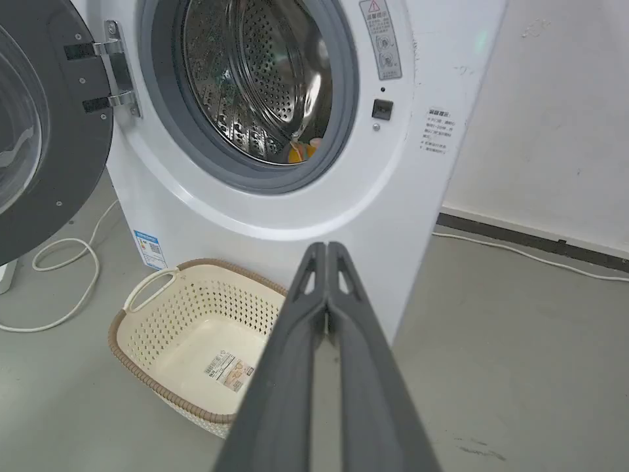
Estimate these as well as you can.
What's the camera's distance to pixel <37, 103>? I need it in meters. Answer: Maybe 0.380 meters.
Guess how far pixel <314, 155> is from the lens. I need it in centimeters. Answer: The camera is 44.8 centimeters from pixel <314, 155>.
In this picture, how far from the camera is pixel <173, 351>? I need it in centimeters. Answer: I'd estimate 63.5 centimeters.
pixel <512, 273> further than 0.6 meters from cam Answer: Yes.
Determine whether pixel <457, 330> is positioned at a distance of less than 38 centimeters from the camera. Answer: No.
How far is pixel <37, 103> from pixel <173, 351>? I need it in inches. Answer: Approximately 18.5 inches.
